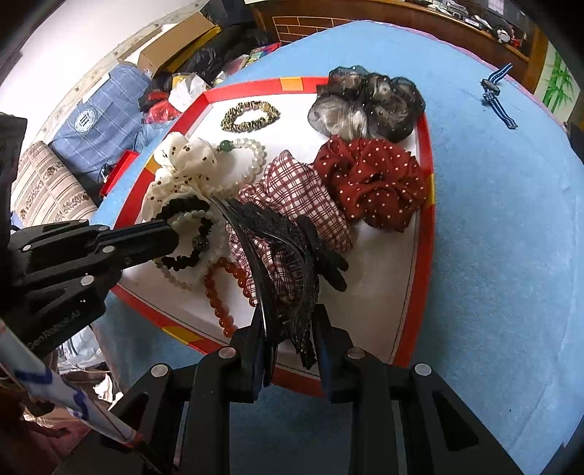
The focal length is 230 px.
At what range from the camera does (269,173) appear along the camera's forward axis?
0.129 m

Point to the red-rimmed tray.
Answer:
(425,234)

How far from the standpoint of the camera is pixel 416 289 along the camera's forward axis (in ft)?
0.383

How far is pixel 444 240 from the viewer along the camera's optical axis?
0.449ft

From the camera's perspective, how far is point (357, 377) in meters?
0.066

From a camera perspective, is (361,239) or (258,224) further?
(361,239)

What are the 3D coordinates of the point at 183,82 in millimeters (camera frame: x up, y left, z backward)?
(624, 383, -577)

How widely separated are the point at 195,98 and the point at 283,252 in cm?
83.9

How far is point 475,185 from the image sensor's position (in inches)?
5.64

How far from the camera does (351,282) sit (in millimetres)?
138

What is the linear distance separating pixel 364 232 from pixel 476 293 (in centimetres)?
9.9

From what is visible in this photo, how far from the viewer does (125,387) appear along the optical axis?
0.145m

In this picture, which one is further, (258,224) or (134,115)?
(134,115)

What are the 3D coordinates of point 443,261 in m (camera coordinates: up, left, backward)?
(-0.006, -0.111, -0.132)

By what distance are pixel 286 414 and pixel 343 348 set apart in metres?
0.083

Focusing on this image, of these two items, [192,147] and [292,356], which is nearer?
[292,356]

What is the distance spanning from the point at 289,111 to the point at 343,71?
0.240ft

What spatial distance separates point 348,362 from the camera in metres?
0.072
